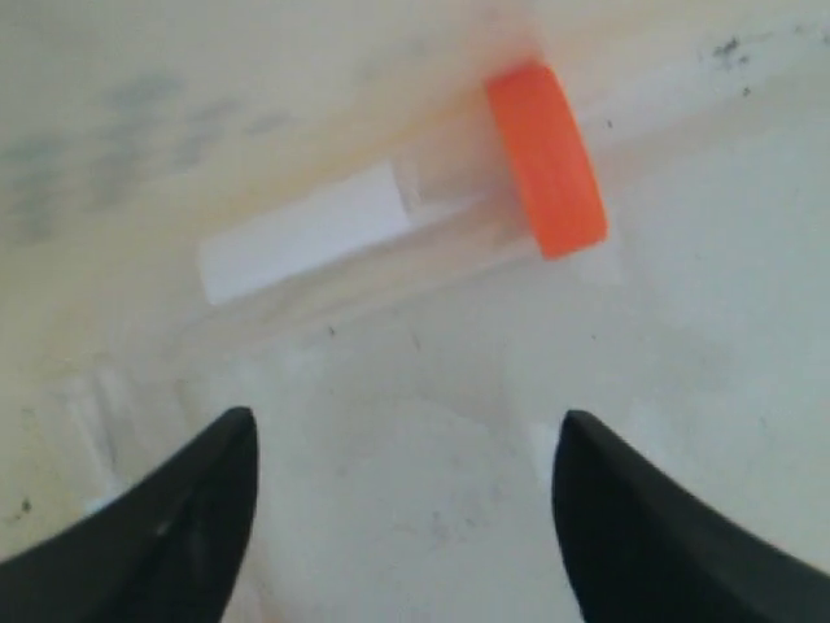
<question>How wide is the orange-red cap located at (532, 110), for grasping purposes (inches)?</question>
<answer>around 0.5 inches</answer>
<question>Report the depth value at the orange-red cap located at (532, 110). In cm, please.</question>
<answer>around 11.0 centimeters</answer>
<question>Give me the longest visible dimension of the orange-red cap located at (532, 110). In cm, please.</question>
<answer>around 3.4 centimeters</answer>
